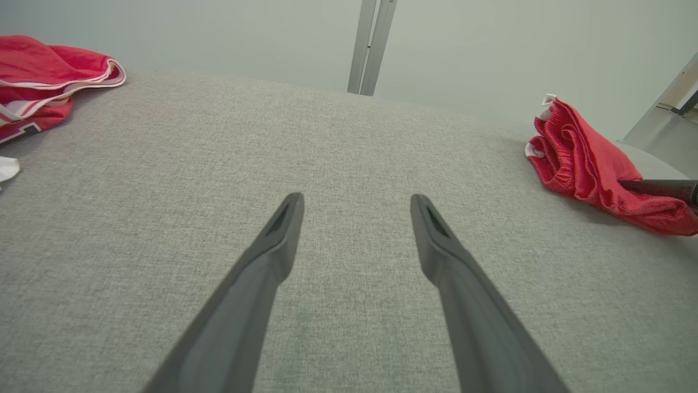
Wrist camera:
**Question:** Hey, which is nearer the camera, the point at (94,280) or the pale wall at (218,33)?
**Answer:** the point at (94,280)

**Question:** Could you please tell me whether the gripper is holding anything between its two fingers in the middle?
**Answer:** No, it's empty.

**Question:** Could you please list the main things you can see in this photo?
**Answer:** There are two bundles of fabric, a cloth-like grey surface, a pale wall with a metal strip, two gripper fingers and part of a dark rod-like object.

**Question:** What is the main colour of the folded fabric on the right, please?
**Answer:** The folded fabric on the right is mainly red.

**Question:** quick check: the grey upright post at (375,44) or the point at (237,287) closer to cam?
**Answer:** the point at (237,287)

